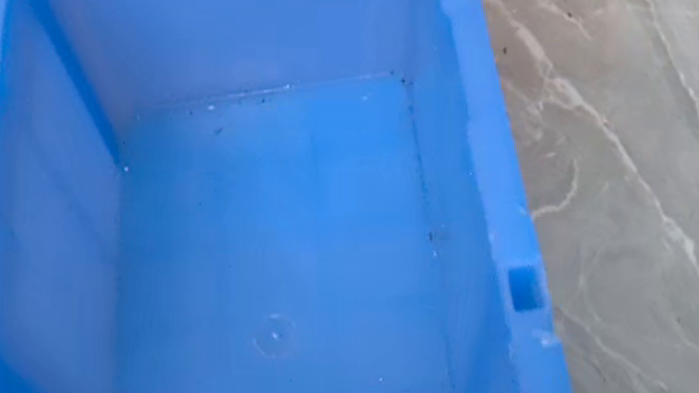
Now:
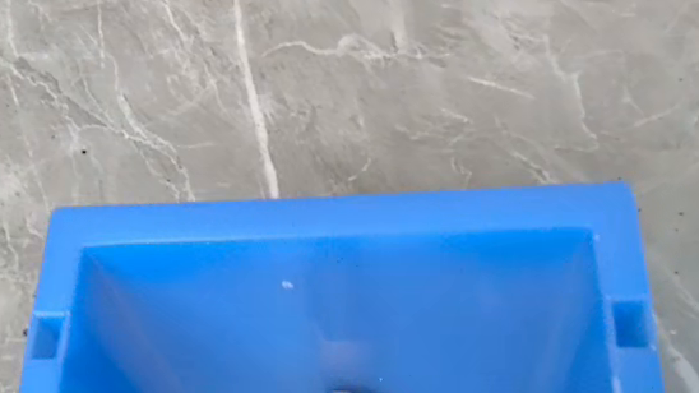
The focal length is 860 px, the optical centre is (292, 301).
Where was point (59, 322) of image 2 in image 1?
out of view
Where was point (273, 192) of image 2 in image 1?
out of view
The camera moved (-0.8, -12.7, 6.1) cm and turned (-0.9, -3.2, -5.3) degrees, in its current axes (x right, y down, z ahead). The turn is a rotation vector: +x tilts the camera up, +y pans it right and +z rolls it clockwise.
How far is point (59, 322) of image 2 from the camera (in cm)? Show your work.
In image 1: out of view, so can't triangulate
Estimated depth ≈ 22.4 cm
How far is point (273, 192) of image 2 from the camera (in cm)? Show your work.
In image 1: out of view, so can't triangulate
Estimated depth ≈ 36.3 cm
